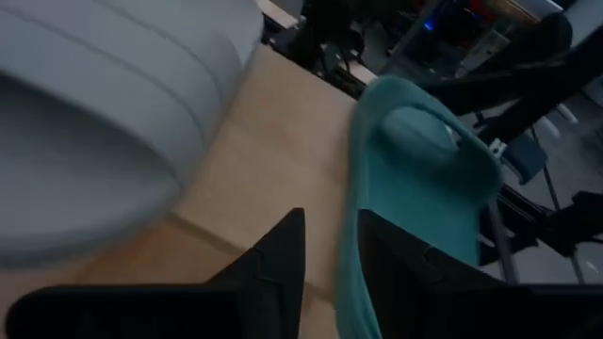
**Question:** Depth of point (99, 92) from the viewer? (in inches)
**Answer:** 4.1 inches

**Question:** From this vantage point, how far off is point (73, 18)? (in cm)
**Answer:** 11.6 centimeters

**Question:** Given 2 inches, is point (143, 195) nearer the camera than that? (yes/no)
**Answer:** No

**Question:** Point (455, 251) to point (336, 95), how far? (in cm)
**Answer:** 17.1 centimeters

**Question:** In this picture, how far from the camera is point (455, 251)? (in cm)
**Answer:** 19.1 centimeters

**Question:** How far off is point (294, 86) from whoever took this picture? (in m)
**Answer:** 0.271 meters

